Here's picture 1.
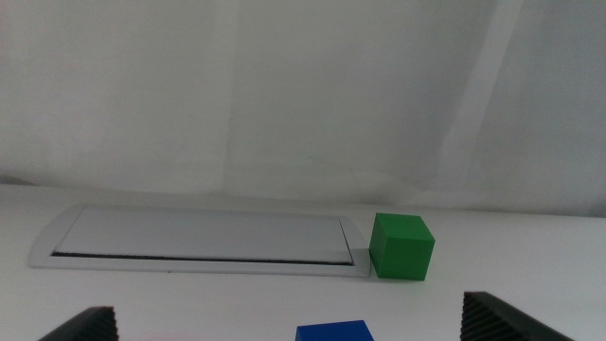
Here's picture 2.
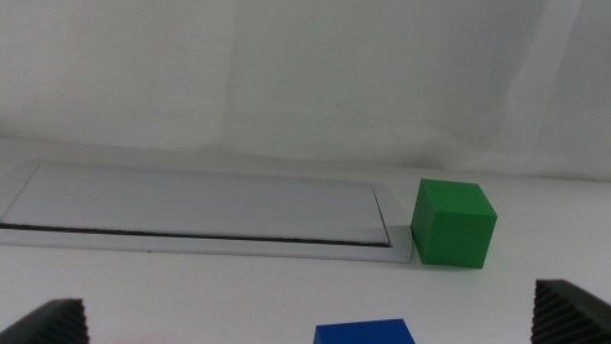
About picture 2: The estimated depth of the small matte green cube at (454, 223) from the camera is 0.426 m.
